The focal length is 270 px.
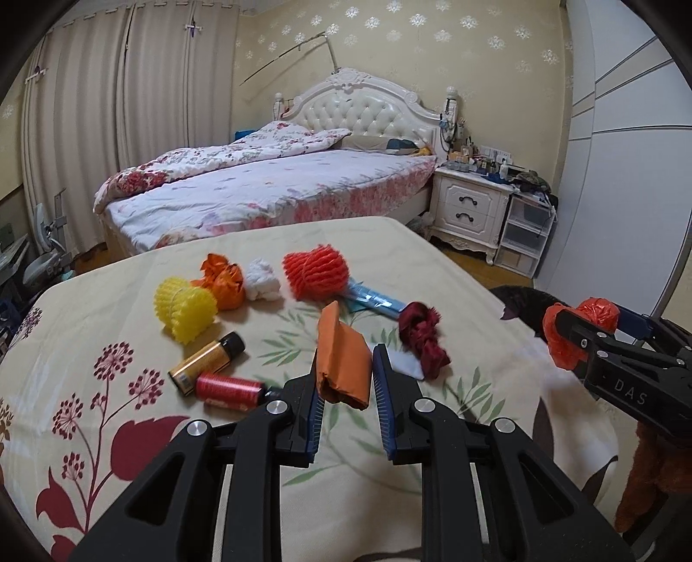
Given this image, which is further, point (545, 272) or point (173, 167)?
point (545, 272)

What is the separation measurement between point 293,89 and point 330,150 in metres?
1.255

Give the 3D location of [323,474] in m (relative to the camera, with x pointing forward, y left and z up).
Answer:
(0.135, 0.016, -0.114)

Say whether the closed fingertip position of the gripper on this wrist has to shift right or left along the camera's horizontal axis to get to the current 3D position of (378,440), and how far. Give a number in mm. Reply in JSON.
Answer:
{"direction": "right", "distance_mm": 19}

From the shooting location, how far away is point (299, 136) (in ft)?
6.349

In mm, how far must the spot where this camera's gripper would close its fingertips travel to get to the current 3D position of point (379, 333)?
116

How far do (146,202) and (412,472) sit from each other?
1.001 metres

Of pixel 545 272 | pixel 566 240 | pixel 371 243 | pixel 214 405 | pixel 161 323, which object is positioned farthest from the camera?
pixel 545 272

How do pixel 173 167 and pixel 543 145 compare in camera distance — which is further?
pixel 543 145

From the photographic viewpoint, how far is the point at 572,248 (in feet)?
2.832

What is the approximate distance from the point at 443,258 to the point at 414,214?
130.2 centimetres

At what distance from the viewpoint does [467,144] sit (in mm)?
1643

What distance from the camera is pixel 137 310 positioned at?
24.5 cm

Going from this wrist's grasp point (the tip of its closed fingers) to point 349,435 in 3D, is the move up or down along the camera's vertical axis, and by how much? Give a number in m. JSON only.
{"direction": "down", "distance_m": 0.062}

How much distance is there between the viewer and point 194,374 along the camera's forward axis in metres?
0.169

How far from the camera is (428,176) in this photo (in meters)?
1.477

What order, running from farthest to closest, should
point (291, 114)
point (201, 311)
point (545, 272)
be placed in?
point (291, 114)
point (545, 272)
point (201, 311)

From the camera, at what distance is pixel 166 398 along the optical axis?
6.46 inches

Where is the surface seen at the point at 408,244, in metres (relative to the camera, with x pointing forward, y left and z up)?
(0.391, -0.089, 0.069)

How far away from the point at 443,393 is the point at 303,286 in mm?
169

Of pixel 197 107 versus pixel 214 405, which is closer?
pixel 214 405

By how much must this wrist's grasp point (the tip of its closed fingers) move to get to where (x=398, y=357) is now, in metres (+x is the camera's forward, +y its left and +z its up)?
(0.080, -0.040, -0.020)

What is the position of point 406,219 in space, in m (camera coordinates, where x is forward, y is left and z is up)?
(1.480, -0.330, 0.415)

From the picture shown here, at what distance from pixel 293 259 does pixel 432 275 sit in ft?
0.562

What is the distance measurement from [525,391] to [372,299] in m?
0.174

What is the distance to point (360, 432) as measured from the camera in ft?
0.530

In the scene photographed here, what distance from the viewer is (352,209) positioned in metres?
0.914
